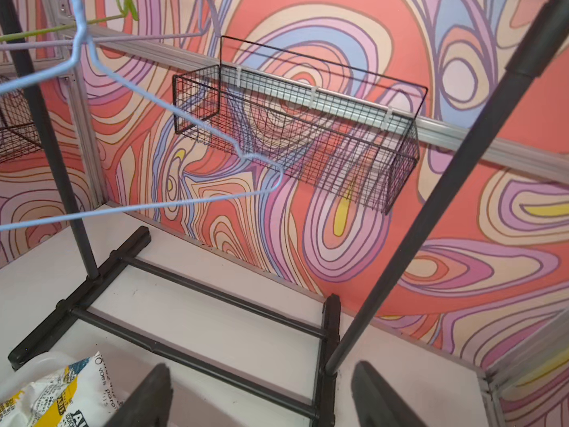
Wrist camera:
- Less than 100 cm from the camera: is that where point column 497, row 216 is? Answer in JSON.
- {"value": true}
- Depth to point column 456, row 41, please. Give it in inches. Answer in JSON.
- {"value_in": 18}
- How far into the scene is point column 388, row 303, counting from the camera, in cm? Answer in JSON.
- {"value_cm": 70}
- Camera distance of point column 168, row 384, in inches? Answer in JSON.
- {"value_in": 3}
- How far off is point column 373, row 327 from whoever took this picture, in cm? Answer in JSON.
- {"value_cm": 69}
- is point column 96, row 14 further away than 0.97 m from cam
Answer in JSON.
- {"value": false}
